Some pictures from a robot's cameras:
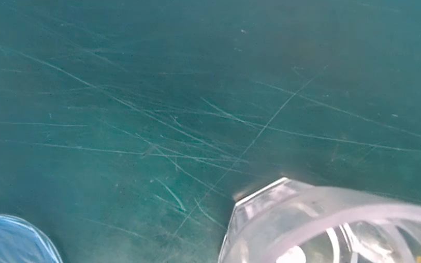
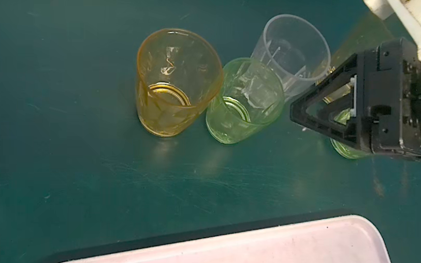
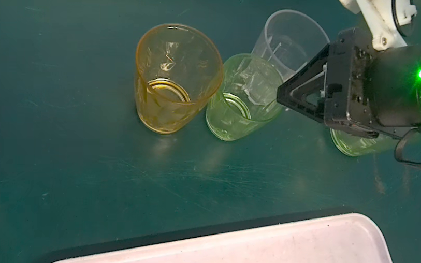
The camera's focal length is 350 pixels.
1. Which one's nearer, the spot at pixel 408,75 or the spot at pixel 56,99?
The spot at pixel 408,75.
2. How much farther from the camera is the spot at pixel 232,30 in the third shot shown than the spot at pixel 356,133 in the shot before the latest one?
9.4 inches.
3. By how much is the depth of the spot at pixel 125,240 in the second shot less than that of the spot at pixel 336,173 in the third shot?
4.0 inches.
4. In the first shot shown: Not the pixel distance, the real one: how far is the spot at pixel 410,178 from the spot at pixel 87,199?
6.1 inches.
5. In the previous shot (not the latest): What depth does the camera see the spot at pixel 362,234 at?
16.4 inches.
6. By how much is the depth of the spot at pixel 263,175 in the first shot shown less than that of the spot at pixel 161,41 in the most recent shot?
6.5 inches.
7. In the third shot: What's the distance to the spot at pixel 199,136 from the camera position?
15.5 inches.
